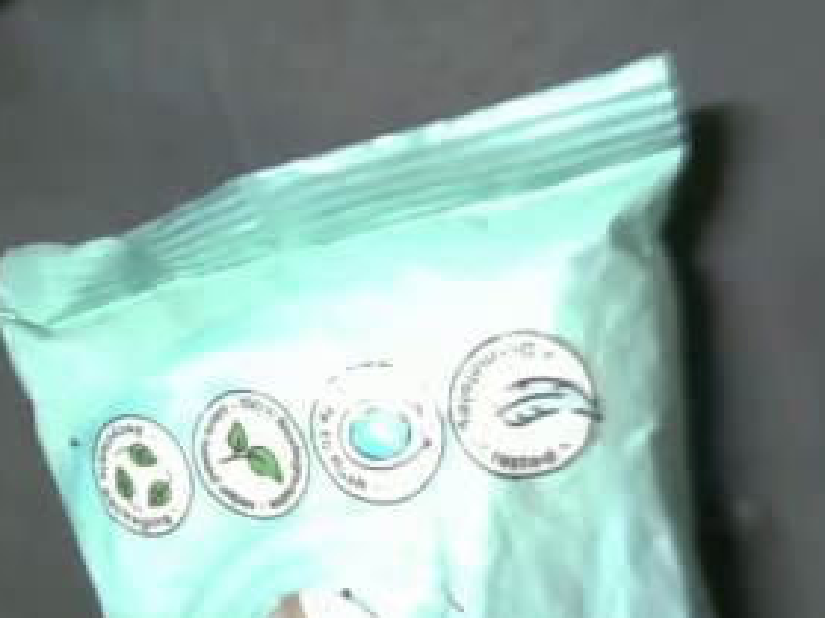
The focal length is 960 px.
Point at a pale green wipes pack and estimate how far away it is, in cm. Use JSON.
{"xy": [350, 377], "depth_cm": 9.7}
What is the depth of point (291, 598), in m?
0.104
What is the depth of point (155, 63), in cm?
11.3
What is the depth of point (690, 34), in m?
0.097
